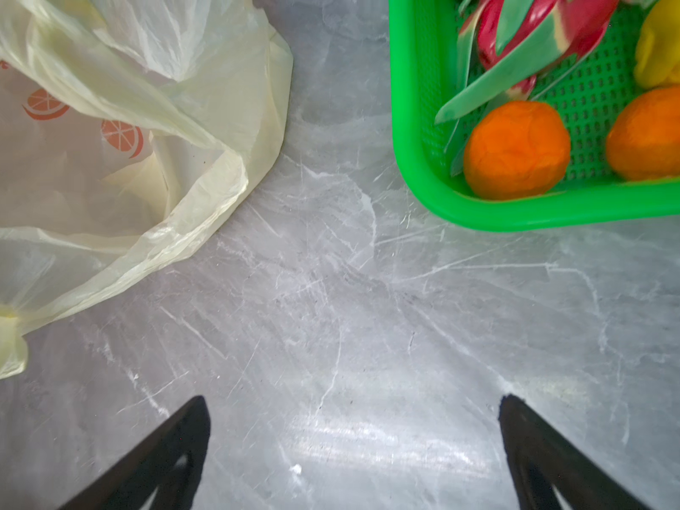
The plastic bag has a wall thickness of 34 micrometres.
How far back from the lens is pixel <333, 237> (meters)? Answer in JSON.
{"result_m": 0.306}
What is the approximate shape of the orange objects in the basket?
Round, roughly spherical
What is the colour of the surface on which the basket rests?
The surface is grey with lighter, marble-like veins.
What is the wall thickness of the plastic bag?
The wall thickness of the plastic bag is 34 micrometres.
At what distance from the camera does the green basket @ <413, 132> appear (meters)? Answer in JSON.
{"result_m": 0.185}
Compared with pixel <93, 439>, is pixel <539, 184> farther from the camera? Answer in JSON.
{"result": false}
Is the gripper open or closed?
The gripper is open.
